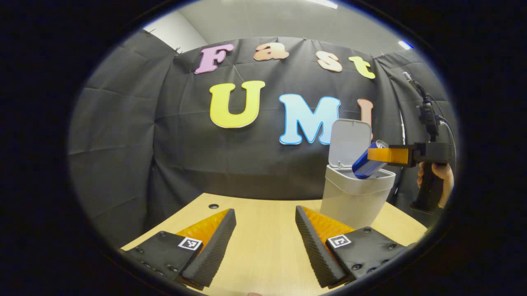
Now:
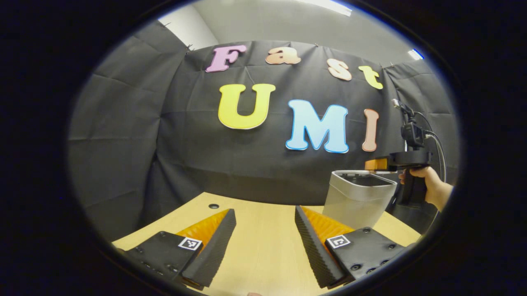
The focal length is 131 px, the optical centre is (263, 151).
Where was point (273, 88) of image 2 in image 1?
[263, 84]
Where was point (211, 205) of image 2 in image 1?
[210, 205]
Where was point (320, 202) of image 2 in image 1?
[319, 196]
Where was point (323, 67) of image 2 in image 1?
[312, 60]
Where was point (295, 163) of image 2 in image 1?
[291, 158]
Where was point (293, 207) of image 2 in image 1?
[293, 205]
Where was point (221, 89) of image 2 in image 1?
[211, 89]
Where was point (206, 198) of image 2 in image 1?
[206, 199]
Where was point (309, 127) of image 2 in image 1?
[302, 121]
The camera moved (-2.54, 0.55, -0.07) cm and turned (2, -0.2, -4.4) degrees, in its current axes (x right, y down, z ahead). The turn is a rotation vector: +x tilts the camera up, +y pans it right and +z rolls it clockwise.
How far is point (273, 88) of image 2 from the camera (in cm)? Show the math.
Same point in image 1: (263, 84)
Lens distortion: too large to triangulate
Depth by eye ≈ 66.7 cm
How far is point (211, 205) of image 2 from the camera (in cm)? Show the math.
Same point in image 1: (210, 205)
Lens distortion: too large to triangulate
Depth by eye ≈ 61.5 cm
